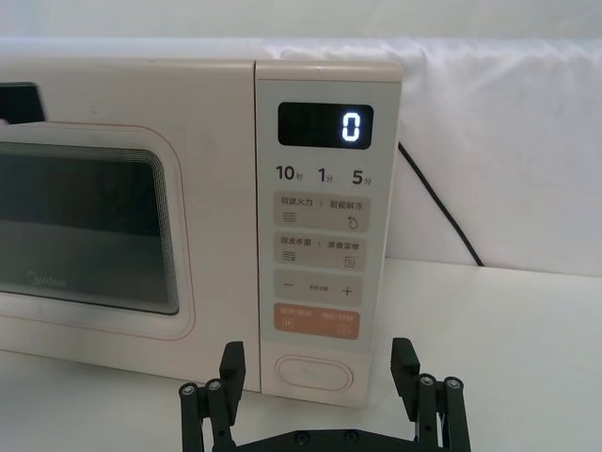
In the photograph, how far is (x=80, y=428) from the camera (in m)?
0.268

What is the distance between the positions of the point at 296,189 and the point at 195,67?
0.088 m

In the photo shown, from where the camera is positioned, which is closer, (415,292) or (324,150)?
(324,150)

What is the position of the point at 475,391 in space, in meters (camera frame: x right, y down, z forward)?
(0.149, 0.138, 0.313)

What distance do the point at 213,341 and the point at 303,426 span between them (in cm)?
9.3

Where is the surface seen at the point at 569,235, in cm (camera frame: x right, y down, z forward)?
(34.8, 1.0, 47.4)

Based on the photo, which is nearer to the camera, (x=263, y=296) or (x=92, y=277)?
(x=263, y=296)

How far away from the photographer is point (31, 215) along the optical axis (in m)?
0.265

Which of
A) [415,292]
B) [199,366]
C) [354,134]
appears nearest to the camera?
[354,134]

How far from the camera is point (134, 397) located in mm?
295

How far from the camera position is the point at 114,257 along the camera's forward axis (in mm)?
266

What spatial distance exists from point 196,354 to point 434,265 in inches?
14.19

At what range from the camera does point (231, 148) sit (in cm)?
21.6

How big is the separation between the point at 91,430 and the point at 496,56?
534 millimetres

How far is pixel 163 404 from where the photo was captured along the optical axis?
0.950 ft

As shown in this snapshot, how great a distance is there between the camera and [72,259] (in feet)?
0.900

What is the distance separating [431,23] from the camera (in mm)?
493

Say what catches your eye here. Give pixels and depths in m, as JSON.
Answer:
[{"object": "control panel", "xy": [323, 226], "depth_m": 0.223}, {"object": "orange key", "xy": [319, 323], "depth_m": 0.249}, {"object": "button", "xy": [313, 374], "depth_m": 0.267}]
